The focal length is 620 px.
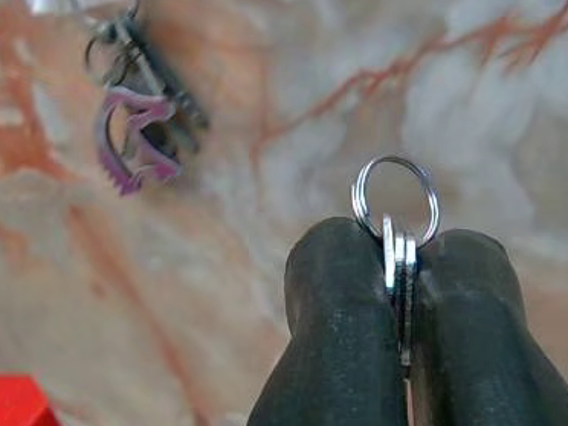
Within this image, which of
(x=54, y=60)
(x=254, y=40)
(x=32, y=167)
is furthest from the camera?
(x=32, y=167)

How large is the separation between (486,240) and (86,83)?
0.283 m

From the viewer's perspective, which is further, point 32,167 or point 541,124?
point 32,167

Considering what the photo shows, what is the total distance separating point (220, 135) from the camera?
0.317 meters

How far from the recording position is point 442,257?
0.288 ft

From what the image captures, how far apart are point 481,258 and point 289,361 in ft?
0.116

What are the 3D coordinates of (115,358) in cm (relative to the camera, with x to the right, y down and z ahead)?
(-11.6, 10.1, 44.0)

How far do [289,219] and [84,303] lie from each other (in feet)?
0.579

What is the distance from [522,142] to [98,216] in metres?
0.245

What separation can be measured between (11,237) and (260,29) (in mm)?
237

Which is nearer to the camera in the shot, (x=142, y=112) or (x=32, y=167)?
(x=142, y=112)

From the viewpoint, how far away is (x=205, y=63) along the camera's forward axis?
30.1 cm

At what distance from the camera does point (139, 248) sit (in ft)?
1.241

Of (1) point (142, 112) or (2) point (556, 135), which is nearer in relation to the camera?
(2) point (556, 135)

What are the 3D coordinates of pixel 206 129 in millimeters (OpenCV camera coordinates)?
(-38, -42, 318)

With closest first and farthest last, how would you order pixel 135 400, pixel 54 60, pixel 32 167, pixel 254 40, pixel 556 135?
pixel 556 135
pixel 254 40
pixel 54 60
pixel 32 167
pixel 135 400

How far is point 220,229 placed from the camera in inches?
13.63

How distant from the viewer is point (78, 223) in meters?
0.389

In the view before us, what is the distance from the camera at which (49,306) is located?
441 mm

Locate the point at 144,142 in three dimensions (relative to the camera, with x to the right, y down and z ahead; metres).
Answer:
(-0.068, -0.034, 0.315)

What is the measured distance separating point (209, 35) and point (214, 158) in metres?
0.062

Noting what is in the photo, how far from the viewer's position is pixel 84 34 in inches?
12.59

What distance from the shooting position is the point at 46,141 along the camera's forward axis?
1.203 ft
